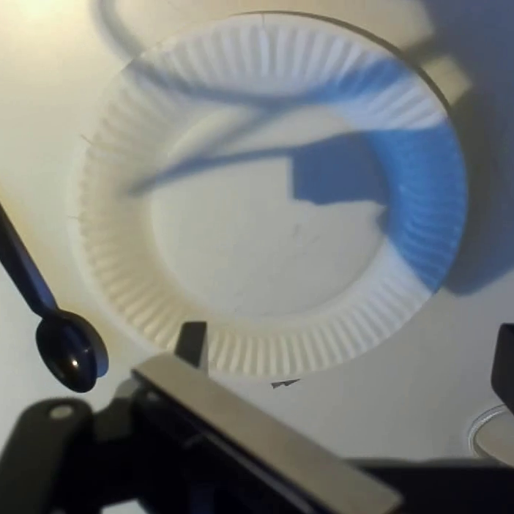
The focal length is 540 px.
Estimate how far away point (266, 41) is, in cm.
26.9
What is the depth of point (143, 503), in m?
0.112
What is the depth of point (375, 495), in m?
0.074
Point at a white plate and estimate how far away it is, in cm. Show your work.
Position in the image: (270, 187)
Opposite edges: (94, 132), (452, 262)
Size in pixels = sqrt((452 - 94)**2 + (262 - 132)**2) = 381 px
True size ~ 21.7 cm
Depth = focal length * true size / size in pixels = 540 * 21.7 / 381 = 30.8 cm
